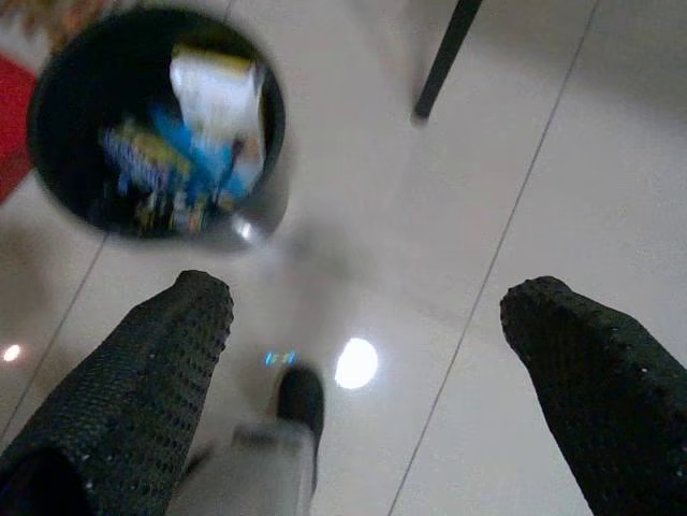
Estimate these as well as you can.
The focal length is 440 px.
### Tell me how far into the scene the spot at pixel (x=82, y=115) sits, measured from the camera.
Estimated at 45.7 cm.

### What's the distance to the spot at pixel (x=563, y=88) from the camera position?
It's roughly 66.2 cm from the lens.

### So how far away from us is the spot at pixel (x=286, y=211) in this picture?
Around 64.0 cm.

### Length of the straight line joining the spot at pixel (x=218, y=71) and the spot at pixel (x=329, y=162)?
Estimated: 23.6 cm.

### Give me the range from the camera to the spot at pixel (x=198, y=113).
That's 46.2 cm.

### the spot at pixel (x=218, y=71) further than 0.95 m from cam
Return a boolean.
False

